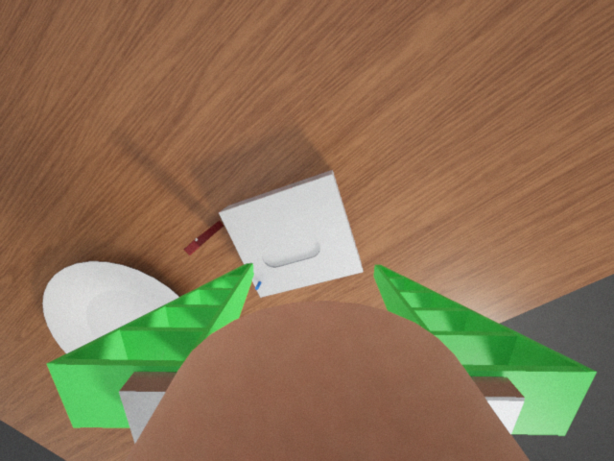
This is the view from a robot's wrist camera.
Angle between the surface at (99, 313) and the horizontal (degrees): 0
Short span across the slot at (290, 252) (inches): 1
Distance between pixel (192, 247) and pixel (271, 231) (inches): 3
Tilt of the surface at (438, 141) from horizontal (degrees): 0
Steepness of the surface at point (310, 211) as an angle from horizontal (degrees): 0
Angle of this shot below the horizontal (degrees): 68
